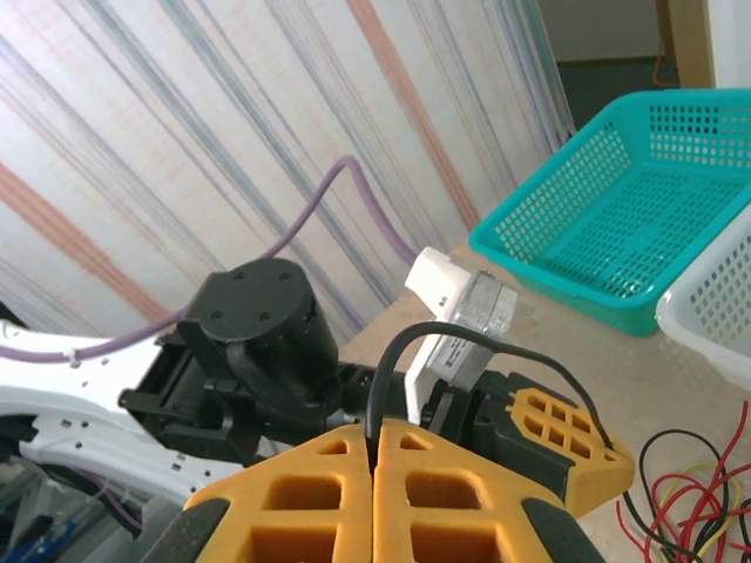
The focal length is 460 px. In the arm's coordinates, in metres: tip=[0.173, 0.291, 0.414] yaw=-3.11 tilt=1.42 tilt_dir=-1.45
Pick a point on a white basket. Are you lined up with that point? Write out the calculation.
White basket: pixel (705, 307)
Spot straight below the gripper: below the image
Offset right in the image ≈ 0.166 m
Offset up in the image ≈ 0.267 m
Image right, in the arm's axes = (cos(yaw), sin(yaw)) = (cos(-3.11), sin(-3.11)) = (-1.000, -0.032)
Image up, in the arm's axes = (-sin(yaw), cos(yaw)) = (0.032, -1.000)
Move = offset right * image right + offset up * image up = 0.166 * (-1.000, -0.032) + 0.267 * (0.032, -1.000) = (-0.157, -0.272) m
New position = tip + move = (0.173, 0.291) + (-0.157, -0.272) = (0.016, 0.019) m
Length of the move = sqrt((-0.157)^2 + (-0.272)^2) = 0.314 m
Lined up (within 0.02 m)? 0.314 >= 0.02, so no
